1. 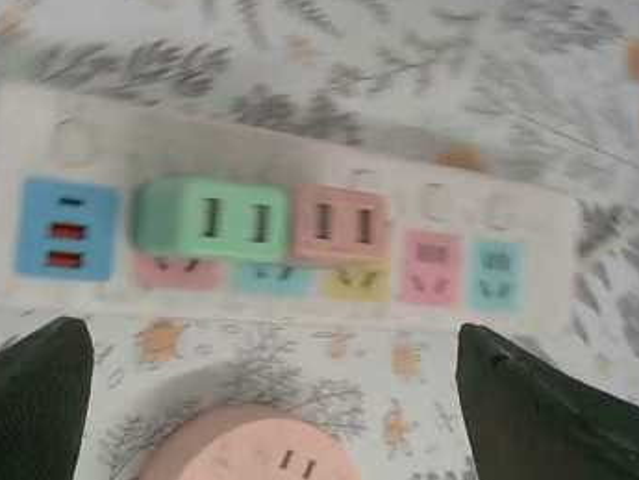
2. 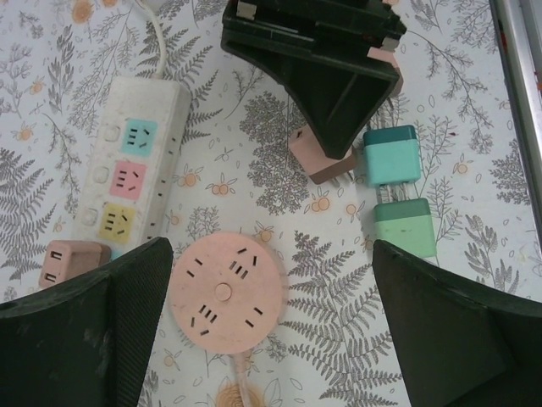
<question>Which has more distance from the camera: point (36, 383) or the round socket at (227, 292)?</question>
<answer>round socket at (227, 292)</answer>
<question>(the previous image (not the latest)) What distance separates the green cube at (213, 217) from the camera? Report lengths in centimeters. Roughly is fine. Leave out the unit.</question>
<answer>23</answer>
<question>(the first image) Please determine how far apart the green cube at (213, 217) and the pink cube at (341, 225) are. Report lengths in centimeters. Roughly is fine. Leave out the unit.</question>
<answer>5</answer>
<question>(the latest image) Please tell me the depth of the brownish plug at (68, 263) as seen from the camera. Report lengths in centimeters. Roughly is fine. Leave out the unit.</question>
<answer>26</answer>
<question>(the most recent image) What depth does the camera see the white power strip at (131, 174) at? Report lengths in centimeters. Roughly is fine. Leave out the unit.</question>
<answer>31</answer>
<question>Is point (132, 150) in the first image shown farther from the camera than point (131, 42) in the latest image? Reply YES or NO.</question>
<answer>NO</answer>
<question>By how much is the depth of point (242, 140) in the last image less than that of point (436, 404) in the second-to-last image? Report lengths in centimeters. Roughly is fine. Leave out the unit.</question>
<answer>6</answer>
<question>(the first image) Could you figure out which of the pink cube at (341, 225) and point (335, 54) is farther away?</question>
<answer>point (335, 54)</answer>
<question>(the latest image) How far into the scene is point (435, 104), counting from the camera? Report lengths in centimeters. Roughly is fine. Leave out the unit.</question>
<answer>29</answer>
